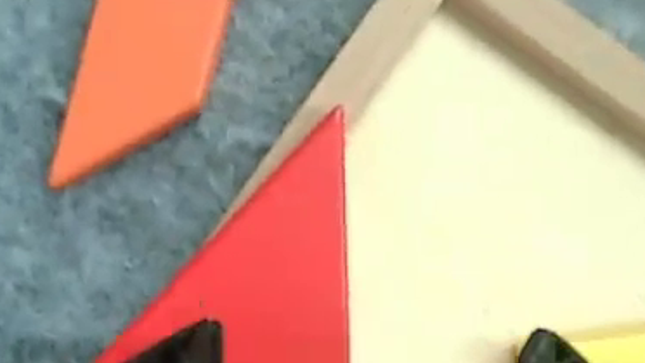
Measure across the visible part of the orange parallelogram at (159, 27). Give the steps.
Real span: about 2.6 cm
Edges: (92, 8), (220, 45)
Apparent span = sqrt((220 - 92)^2 + (45 - 8)^2) = 133 px
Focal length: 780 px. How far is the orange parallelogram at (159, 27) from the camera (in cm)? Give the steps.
Distance from the camera = focal length * real span / apparent span = 780 * 2.6 / 133 = 15.2 cm
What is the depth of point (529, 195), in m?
0.157
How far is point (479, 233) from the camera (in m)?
0.157
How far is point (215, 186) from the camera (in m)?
0.161
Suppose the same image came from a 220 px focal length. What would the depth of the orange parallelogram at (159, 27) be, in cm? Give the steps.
Distance from the camera = focal length * real span / apparent span = 220 * 2.6 / 133 = 4.3 cm
